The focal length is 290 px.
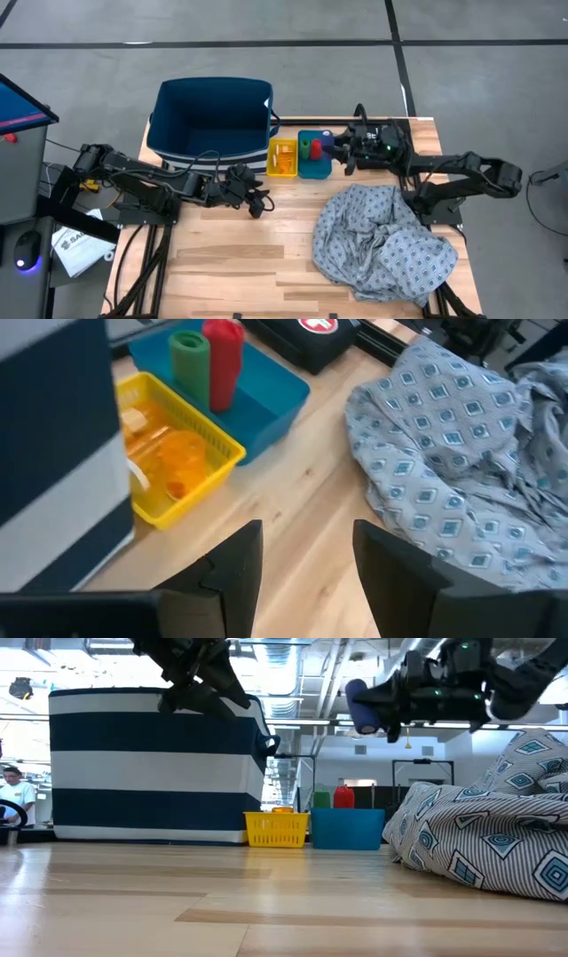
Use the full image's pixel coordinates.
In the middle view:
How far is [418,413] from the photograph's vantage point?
360 mm

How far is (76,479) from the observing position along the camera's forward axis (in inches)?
5.41

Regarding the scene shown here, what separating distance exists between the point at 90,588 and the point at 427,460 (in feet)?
1.263

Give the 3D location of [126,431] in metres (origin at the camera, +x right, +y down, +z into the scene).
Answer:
(-0.160, -0.051, 0.287)

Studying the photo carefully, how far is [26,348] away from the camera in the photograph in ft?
0.261

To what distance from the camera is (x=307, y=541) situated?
313 millimetres

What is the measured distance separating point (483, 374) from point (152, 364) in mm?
386

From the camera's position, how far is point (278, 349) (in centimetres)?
47.2

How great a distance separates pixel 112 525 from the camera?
0.206 metres

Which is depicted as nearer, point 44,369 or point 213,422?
point 44,369

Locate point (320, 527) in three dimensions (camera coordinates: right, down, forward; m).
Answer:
(0.039, 0.051, 0.327)

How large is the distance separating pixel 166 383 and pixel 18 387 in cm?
24.8

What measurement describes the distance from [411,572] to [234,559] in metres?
0.043

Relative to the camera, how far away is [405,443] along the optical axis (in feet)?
1.150

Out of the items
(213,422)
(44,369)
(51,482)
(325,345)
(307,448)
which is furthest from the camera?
(325,345)

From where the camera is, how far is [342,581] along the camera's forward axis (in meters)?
0.298

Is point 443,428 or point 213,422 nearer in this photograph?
point 213,422
